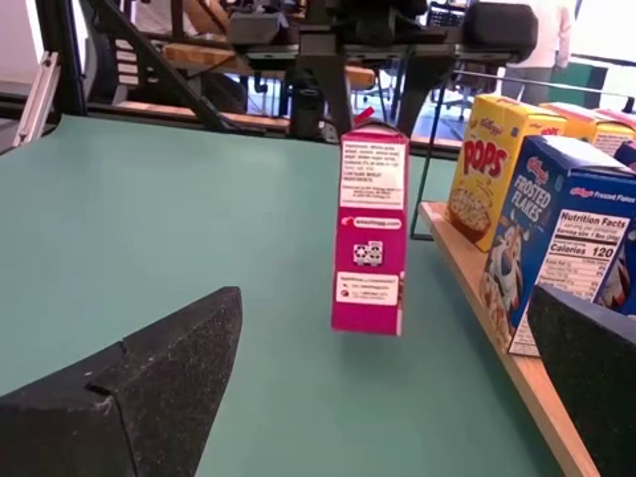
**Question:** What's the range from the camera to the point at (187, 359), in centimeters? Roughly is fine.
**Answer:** 8 centimeters

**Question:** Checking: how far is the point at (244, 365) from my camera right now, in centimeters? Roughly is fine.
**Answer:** 31 centimeters

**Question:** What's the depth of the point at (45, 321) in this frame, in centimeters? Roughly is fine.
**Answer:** 32 centimeters

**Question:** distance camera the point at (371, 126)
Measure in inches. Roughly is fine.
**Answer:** 10 inches

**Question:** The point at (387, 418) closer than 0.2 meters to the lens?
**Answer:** no

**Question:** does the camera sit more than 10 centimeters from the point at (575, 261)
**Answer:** yes

